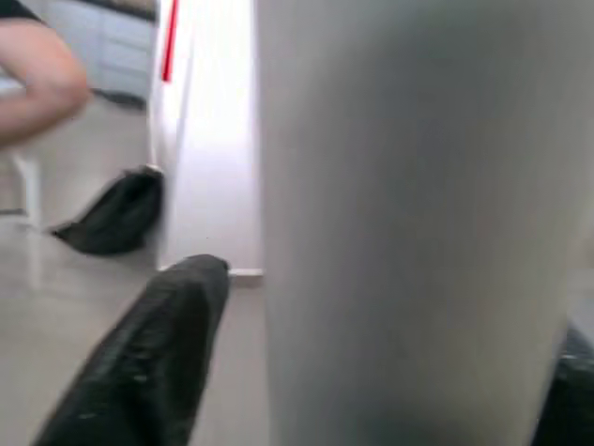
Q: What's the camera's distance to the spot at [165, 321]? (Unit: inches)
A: 2.7 inches, roughly.
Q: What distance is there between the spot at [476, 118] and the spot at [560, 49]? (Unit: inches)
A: I get 0.4 inches.
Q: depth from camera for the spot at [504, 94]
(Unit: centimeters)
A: I'd say 4.1 centimeters.
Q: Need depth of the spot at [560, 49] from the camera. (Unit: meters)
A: It's 0.041 meters away.
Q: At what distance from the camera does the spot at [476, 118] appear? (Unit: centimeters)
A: The spot at [476, 118] sits about 4.2 centimeters away.
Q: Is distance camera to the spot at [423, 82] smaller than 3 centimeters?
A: No.
